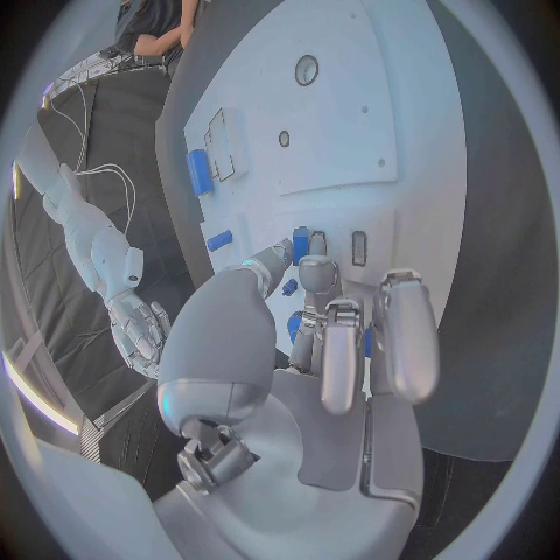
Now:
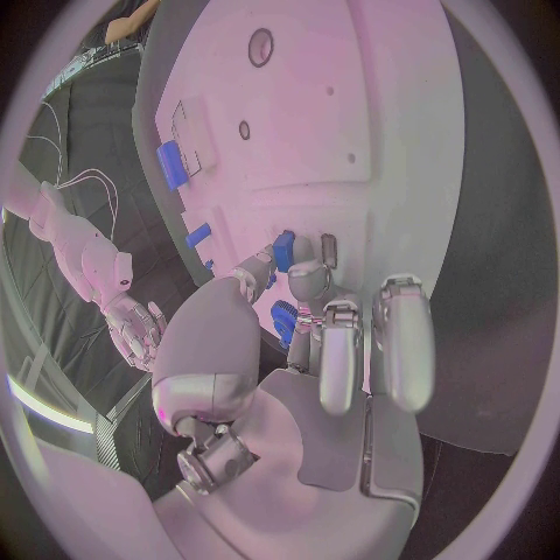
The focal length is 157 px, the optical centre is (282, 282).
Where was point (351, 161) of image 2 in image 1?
[381, 165]
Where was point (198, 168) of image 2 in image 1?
[231, 172]
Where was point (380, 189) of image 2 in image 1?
[404, 190]
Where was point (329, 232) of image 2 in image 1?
[360, 230]
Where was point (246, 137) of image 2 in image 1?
[285, 144]
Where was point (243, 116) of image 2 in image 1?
[283, 126]
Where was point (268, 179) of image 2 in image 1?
[303, 182]
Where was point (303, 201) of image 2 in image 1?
[335, 203]
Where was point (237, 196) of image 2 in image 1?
[266, 202]
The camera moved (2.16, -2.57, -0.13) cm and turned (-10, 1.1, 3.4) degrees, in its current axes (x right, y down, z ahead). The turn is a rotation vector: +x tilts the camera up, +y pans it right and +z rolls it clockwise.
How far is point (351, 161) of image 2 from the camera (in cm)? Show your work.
Match in image 1: (381, 165)
Lens distortion: too large to triangulate
Depth by eye ≈ 7.0 cm
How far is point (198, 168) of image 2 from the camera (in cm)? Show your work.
Match in image 1: (231, 172)
Lens distortion: too large to triangulate
Depth by eye ≈ 13.8 cm
